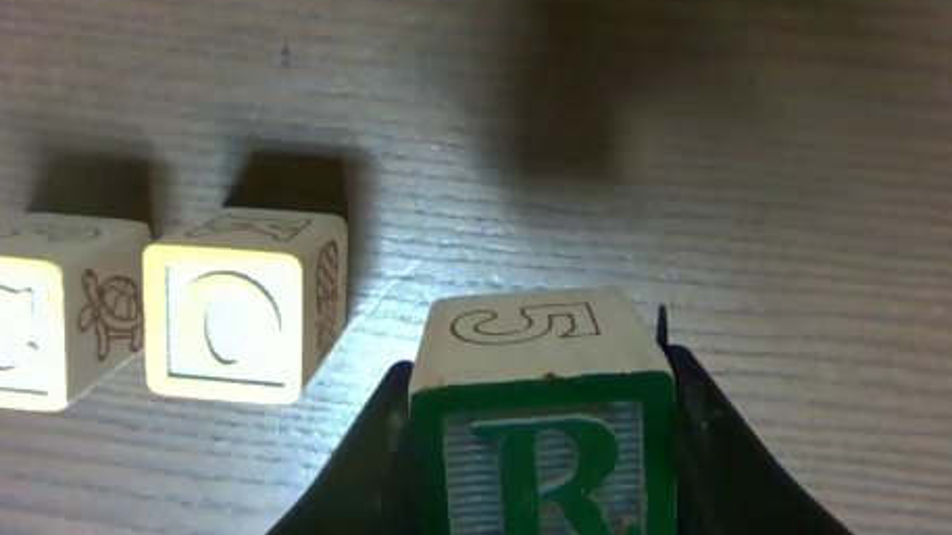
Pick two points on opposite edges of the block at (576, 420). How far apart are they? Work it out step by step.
Real span ≈ 2.8 cm
Endpoints: (413, 424), (672, 419)
Span in pixels = √((672 − 413)² + (424 − 419)²) = 259 px
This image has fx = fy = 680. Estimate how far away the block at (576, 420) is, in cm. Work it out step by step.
Depth = focal length × real span ÷ span in pixels = 680 × 2.8 ÷ 259 = 7.4 cm
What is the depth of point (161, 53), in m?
0.146
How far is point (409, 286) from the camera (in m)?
0.154
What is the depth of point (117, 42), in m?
0.146
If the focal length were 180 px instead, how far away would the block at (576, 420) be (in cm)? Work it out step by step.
Depth = focal length × real span ÷ span in pixels = 180 × 2.8 ÷ 259 = 1.9 cm
